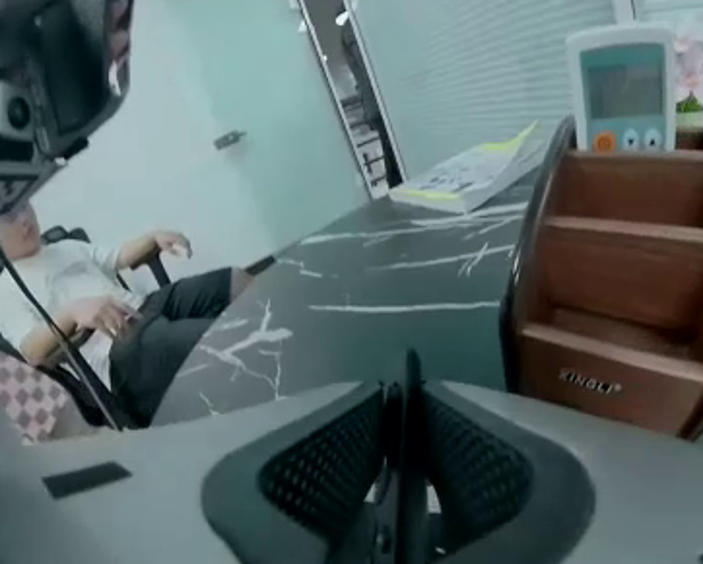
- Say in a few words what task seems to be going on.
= Handling items around a desk organizer
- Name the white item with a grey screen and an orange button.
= A remote control
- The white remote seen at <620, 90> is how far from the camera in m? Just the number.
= 0.095
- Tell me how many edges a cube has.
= A cube has 12 edges.
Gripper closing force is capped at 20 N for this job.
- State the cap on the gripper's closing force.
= 20 N
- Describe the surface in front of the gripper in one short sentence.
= It is a dark tabletop with white marble-like veins.
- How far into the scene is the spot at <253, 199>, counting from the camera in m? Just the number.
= 2.111
